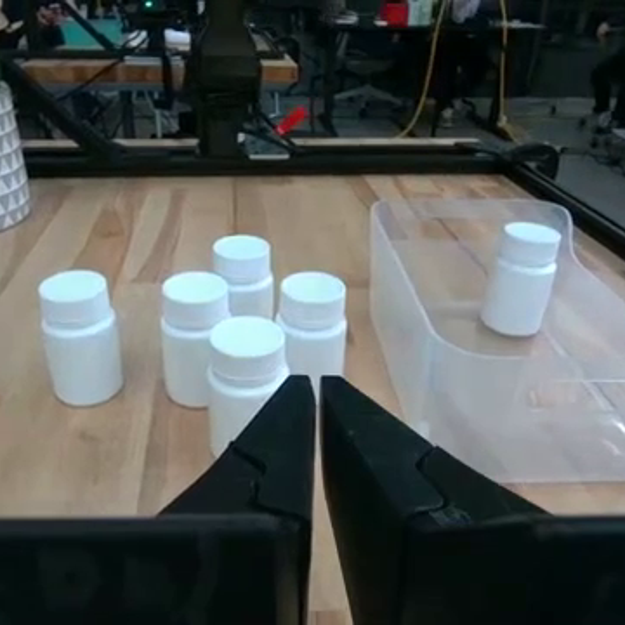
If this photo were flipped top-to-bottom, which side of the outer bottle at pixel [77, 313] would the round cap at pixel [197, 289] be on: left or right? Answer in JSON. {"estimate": "right"}
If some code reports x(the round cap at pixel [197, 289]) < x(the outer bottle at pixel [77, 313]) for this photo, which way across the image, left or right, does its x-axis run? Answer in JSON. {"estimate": "left"}
